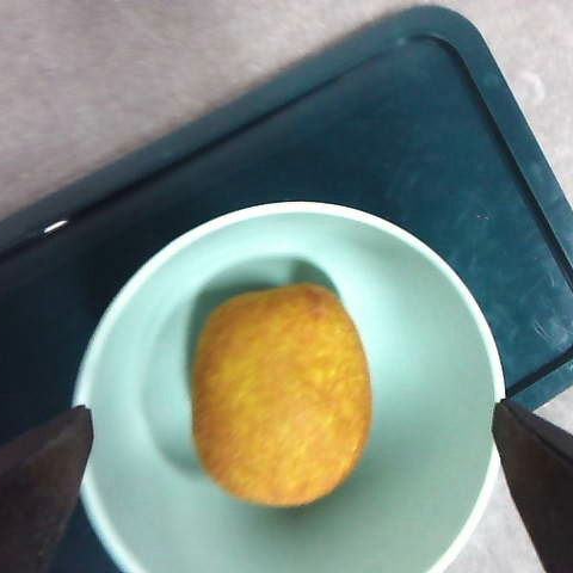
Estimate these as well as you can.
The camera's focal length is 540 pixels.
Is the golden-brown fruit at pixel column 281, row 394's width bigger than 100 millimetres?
nope
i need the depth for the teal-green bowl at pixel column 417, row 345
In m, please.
0.187 metres
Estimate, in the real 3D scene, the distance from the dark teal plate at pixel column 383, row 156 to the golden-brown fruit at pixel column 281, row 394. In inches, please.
4.3 inches
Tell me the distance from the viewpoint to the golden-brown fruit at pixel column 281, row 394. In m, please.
0.159 metres
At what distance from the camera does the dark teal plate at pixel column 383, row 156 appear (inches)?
8.5 inches
